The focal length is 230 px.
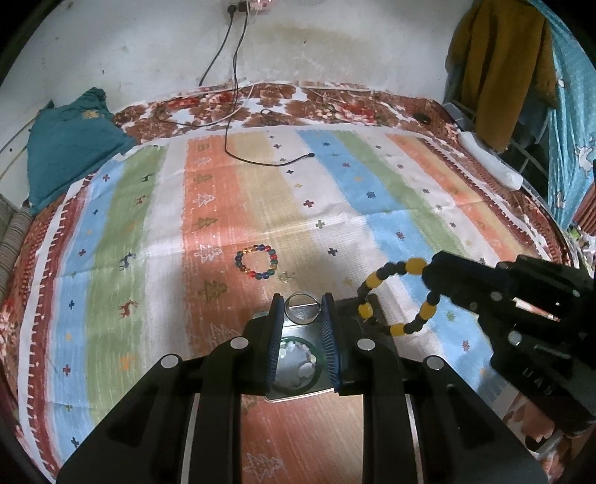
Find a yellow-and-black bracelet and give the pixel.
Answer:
(396, 298)

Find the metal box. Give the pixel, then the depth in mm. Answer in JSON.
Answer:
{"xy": [298, 372], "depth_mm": 236}

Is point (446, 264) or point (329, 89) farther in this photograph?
point (329, 89)

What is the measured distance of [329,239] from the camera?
0.38 m

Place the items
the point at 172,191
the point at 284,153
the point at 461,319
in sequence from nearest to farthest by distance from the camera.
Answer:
the point at 461,319, the point at 172,191, the point at 284,153

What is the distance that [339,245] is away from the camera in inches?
14.56

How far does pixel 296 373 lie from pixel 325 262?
0.17 m

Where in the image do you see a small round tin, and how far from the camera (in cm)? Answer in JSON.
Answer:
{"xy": [301, 309], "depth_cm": 12.4}

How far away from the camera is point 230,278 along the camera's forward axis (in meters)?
0.31

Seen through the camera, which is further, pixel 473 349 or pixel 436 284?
pixel 473 349

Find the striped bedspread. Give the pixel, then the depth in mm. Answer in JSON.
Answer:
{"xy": [372, 194], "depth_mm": 467}

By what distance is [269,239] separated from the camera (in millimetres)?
362

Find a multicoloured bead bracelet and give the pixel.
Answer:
[257,261]

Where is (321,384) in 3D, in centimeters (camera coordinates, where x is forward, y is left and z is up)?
(22.9, -2.2, -16.0)

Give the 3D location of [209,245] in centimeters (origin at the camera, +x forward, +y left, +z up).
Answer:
(33.6, 14.5, 0.0)

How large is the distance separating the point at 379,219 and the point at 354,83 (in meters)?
0.87

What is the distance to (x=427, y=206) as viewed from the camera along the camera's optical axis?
482 mm

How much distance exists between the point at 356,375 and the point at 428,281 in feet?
0.27

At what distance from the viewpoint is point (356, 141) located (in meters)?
0.64

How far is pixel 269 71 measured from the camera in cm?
74.8

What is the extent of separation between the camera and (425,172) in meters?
0.59

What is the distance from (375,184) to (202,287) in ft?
1.38
